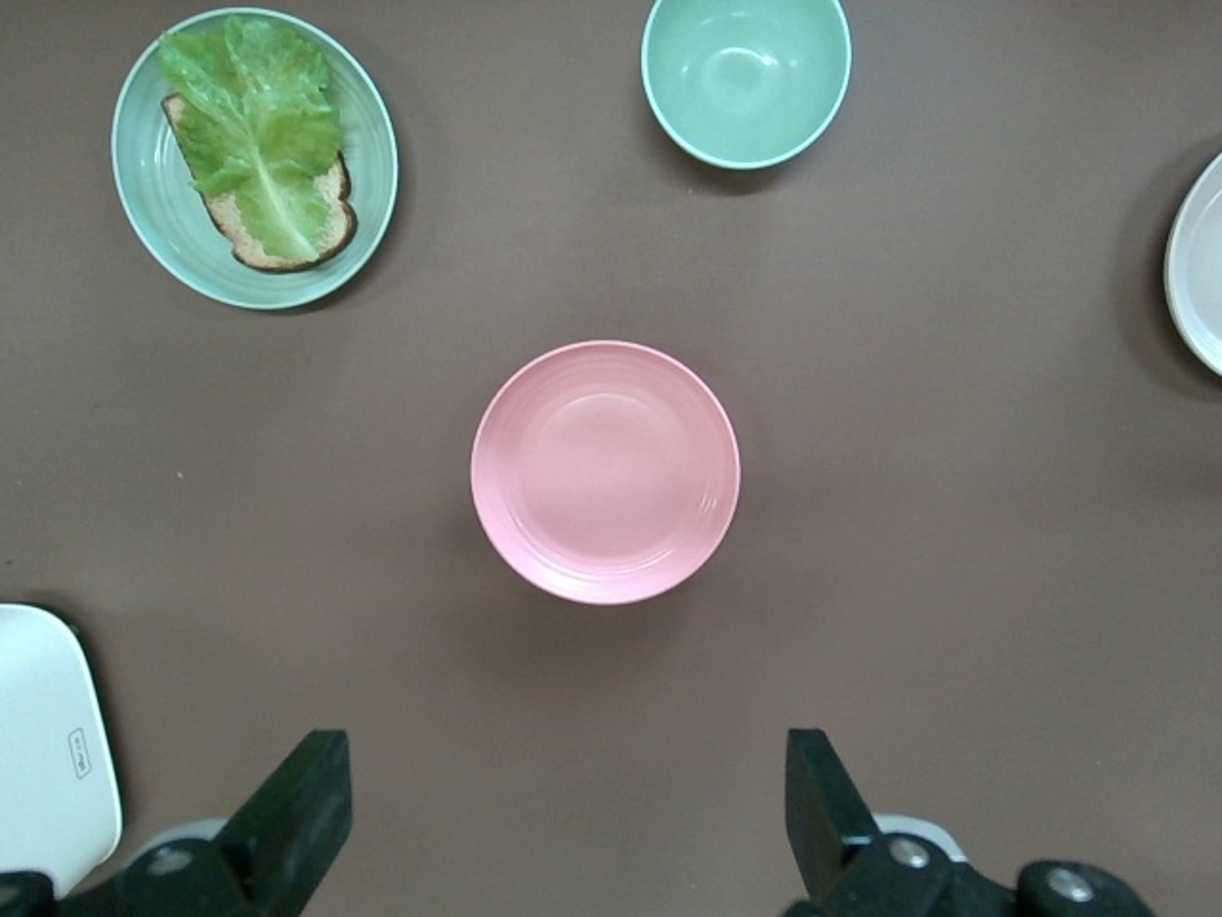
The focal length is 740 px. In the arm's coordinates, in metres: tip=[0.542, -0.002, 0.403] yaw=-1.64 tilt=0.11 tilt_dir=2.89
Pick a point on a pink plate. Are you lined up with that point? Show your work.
Pink plate: pixel (604, 459)
Going straight down, the gripper lands at: (613, 446)
Offset right in the picture ≈ -0.007 m
Offset up in the picture ≈ -0.010 m
Picture right, in the arm's axes = (cos(yaw), sin(yaw)) = (cos(-1.64), sin(-1.64)) = (-0.069, -0.998)
Picture up, in the arm's axes = (-sin(yaw), cos(yaw)) = (0.998, -0.069)
Move = offset right × picture right + offset up × picture up = -0.007 × (-0.069, -0.998) + (-0.010) × (0.998, -0.069) = (-0.009, 0.008) m
Target = tip + move = (0.542, -0.002) + (-0.009, 0.008) = (0.533, 0.006) m
Length of the move = √((-0.009)² + 0.008²) = 0.012 m
Lined up (within 0.02 m)? 0.012 < 0.02, so yes
